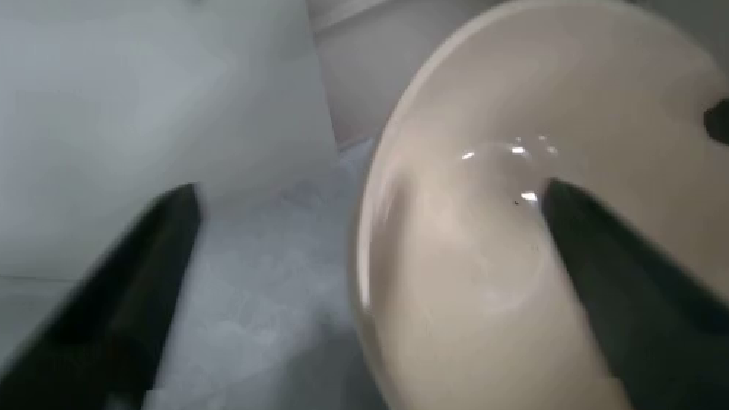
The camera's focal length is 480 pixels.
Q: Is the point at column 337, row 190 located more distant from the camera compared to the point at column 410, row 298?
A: yep
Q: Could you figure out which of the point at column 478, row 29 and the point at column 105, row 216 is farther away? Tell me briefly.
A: My answer is the point at column 105, row 216.
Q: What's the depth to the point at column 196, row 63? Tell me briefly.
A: Its depth is about 31.8 centimeters.
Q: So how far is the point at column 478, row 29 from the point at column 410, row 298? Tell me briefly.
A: Somewhere around 9.7 centimeters.
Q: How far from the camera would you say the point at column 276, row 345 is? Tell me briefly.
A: Estimated at 74.7 centimeters.
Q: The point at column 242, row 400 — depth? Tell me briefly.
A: It's roughly 73.1 centimeters from the lens.
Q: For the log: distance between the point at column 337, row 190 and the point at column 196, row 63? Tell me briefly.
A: Best guess: 48.8 centimeters.
